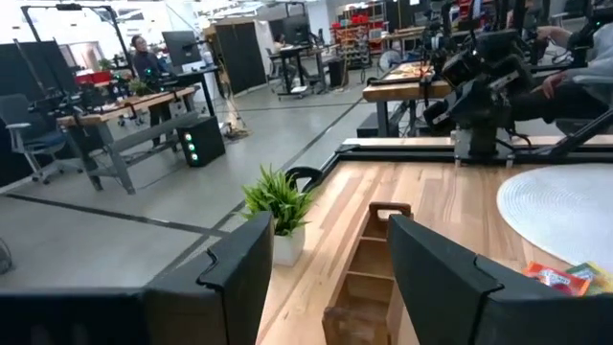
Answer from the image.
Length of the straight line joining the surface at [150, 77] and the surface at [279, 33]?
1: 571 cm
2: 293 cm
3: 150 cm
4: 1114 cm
2
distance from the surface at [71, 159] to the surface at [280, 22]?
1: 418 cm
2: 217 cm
1
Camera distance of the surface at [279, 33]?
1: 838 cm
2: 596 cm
2
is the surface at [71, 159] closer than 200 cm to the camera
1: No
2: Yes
1
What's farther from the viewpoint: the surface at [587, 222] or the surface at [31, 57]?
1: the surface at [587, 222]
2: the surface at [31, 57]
2
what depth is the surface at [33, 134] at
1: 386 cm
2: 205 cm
1
